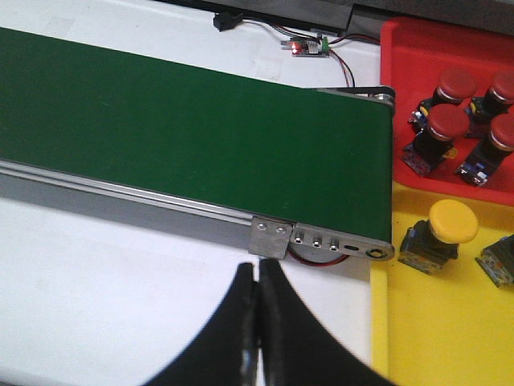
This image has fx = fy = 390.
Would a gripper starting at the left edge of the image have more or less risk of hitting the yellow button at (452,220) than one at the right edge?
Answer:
less
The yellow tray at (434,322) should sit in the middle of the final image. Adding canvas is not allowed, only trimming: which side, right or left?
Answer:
left
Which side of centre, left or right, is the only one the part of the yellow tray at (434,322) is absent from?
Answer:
left
